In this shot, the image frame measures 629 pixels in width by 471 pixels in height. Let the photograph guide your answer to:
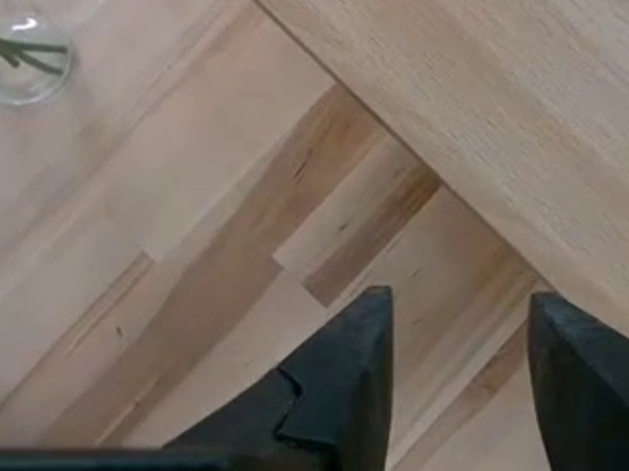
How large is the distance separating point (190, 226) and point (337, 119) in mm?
105

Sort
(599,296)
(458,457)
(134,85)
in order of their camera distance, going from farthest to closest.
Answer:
1. (134,85)
2. (458,457)
3. (599,296)

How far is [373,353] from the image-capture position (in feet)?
0.271

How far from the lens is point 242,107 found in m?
0.392

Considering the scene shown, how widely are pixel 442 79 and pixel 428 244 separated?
0.155m

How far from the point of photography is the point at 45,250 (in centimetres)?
40.0

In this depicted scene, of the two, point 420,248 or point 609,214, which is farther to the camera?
point 420,248

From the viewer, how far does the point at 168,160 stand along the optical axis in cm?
39.5

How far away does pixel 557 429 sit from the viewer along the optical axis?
9.2 centimetres

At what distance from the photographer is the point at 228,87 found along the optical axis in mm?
394

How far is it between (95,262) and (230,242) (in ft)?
0.255

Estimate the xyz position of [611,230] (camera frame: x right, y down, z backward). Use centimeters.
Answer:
(10.7, -0.2, -22.2)

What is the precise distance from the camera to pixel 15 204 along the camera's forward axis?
15.90 inches

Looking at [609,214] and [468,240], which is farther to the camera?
[468,240]

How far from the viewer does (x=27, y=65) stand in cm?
38.9

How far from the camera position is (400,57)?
236 millimetres

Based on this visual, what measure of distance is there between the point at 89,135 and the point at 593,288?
30.1cm

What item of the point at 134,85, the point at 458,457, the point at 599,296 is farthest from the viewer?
the point at 134,85

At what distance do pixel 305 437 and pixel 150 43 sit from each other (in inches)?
14.83

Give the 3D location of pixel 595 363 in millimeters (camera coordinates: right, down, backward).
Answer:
(35, 16, -77)

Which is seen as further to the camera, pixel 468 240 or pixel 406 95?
pixel 468 240

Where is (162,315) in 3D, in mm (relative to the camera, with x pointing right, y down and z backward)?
(-85, 45, -389)

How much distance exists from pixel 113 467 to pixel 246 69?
37.4cm
